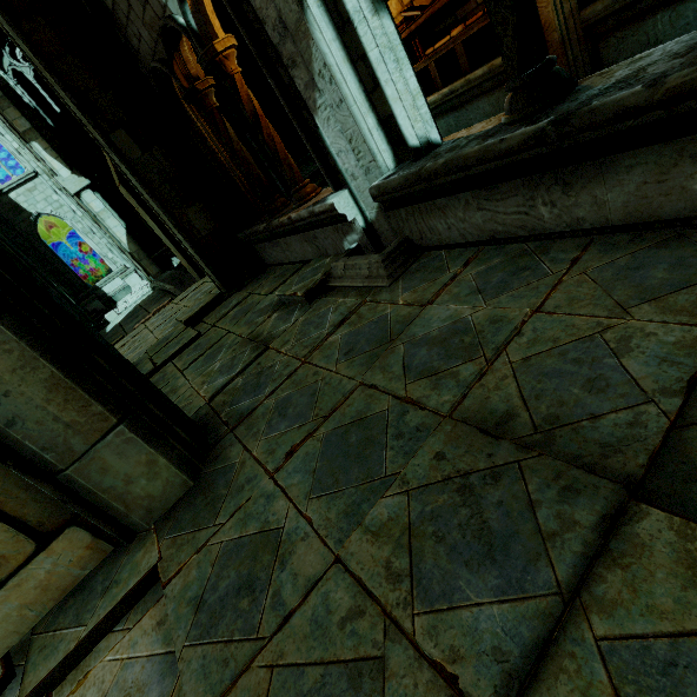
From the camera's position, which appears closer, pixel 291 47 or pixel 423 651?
pixel 423 651

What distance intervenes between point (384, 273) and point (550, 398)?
2.10 m

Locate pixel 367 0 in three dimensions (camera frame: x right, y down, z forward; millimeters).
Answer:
(130, -2350, 2533)

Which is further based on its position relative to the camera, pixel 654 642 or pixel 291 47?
pixel 291 47

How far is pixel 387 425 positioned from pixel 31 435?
2012mm

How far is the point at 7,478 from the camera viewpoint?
7.18 ft

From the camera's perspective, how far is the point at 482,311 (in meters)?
2.35

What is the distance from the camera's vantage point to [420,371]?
2.24m

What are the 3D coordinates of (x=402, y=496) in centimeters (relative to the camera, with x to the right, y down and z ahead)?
(23, 64, 164)

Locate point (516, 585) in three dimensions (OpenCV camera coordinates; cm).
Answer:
(52, 73, 117)

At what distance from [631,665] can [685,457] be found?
66 centimetres

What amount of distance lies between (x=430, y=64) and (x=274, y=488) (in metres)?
6.75

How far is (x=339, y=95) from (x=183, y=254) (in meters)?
8.19

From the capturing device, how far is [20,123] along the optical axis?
14.9m

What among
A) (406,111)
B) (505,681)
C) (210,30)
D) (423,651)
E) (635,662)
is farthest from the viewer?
(210,30)

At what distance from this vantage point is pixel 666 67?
1.67 metres

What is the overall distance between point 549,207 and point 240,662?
290cm

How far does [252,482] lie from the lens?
2.35 m

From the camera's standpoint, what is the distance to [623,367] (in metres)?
1.57

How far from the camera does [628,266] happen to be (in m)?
2.03

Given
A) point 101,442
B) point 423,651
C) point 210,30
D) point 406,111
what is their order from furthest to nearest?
point 210,30 → point 406,111 → point 101,442 → point 423,651

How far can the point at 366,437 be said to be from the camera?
2091mm

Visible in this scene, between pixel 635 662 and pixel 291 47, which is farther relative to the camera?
pixel 291 47
